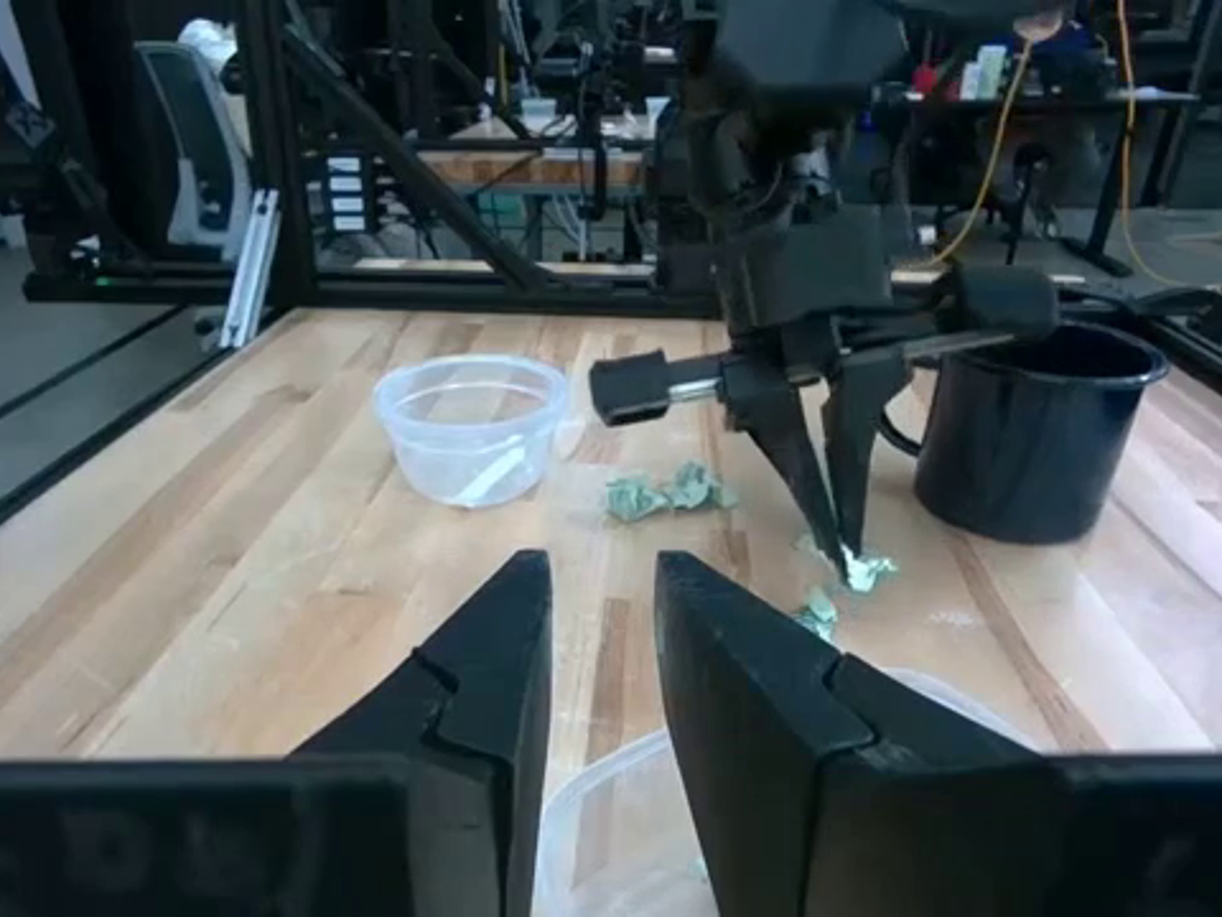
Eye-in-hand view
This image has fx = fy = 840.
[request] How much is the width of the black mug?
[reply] 9.0 cm
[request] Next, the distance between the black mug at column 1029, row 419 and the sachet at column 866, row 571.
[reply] 10.9 cm
